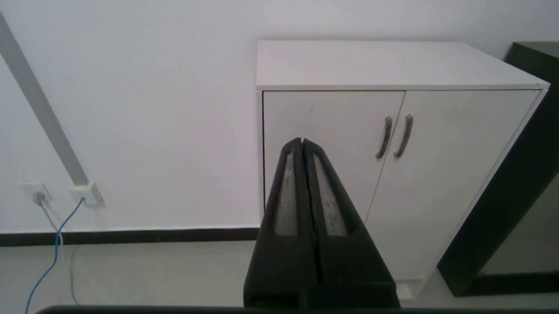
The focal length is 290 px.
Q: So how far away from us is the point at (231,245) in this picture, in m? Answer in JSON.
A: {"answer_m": 0.997}
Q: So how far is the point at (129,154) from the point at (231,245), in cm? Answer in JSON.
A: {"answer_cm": 45.1}
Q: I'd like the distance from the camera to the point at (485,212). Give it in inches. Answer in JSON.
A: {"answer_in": 28.6}
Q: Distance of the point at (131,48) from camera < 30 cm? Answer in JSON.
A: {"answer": false}
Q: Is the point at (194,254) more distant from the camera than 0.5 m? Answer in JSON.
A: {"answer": true}
